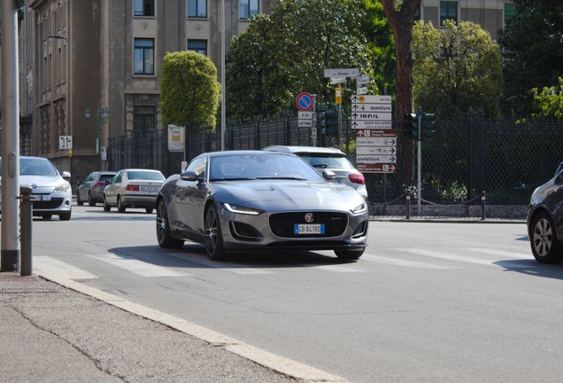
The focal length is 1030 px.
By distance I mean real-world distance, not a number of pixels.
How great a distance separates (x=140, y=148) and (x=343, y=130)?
956 inches

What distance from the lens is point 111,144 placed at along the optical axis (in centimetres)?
6097

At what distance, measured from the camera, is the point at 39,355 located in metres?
6.27

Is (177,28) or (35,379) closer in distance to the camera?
(35,379)

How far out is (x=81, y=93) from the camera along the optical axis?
7100cm

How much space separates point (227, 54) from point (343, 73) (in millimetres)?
26887

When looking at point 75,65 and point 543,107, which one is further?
point 75,65

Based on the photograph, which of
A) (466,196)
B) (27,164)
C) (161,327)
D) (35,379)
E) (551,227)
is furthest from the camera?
(466,196)

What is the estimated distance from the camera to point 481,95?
5816 centimetres

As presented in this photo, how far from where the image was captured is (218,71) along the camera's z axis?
66375 millimetres

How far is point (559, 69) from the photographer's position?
45.4m

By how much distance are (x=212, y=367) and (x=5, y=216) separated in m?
5.80

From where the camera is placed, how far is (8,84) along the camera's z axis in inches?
436

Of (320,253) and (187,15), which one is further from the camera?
(187,15)

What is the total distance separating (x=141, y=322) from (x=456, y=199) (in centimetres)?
2347

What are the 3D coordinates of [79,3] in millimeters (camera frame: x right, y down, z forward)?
(-13934, -12958, 70625)

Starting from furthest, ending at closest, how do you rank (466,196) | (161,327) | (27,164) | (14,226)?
(466,196)
(27,164)
(14,226)
(161,327)

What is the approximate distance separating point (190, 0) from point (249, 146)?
3334 centimetres

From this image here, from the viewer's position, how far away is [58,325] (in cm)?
745

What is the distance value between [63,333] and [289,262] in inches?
253

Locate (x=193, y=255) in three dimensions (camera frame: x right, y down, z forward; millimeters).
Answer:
(-1232, 897, 14336)

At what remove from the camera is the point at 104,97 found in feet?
222

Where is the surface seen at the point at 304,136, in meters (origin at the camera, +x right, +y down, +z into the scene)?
(0.72, -1.70, 31.52)
